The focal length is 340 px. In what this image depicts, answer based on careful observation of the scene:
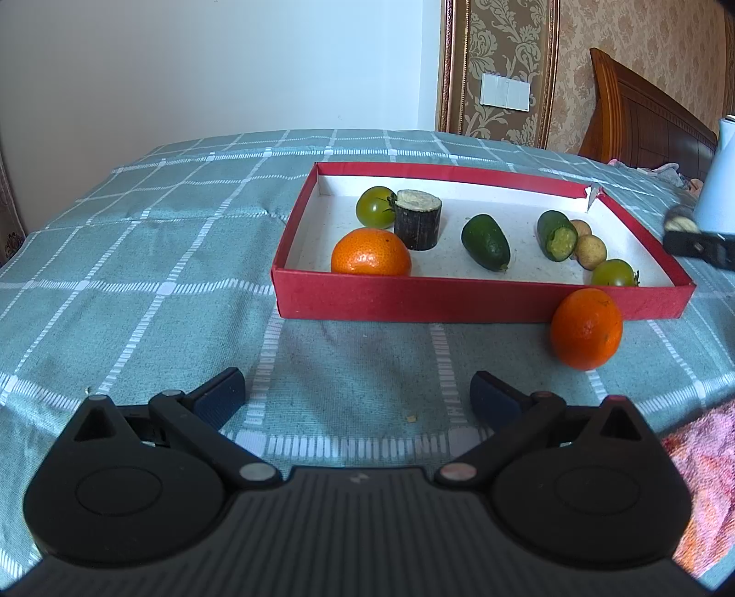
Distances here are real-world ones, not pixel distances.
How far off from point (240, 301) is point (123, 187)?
0.36 m

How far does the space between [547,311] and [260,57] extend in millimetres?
799

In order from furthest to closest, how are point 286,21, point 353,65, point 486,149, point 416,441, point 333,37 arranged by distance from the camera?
point 353,65 > point 333,37 > point 286,21 > point 486,149 > point 416,441

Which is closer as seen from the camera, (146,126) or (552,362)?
(552,362)

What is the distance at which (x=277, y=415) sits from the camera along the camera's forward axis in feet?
0.45

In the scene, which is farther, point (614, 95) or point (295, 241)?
point (614, 95)

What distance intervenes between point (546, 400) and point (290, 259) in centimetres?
16.1

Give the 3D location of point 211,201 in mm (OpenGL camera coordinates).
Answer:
(-149, 90, -317)

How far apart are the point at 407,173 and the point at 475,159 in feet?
0.65

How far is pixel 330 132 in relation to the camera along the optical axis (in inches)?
22.35

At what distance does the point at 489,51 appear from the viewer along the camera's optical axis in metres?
0.67

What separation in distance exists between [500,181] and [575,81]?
96.1 centimetres

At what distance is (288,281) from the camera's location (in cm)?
16.8

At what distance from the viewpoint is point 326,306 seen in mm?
178

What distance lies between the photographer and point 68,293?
198mm

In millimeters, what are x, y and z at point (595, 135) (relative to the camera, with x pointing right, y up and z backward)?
(801, 523, -865)

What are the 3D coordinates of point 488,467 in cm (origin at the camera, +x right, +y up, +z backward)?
(2.7, -3.7, -6.0)

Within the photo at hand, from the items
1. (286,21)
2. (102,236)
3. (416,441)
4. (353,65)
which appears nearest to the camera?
(416,441)

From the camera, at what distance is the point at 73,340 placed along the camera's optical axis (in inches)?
6.35

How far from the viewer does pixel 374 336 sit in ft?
0.58

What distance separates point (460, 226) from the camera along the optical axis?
27.4 centimetres
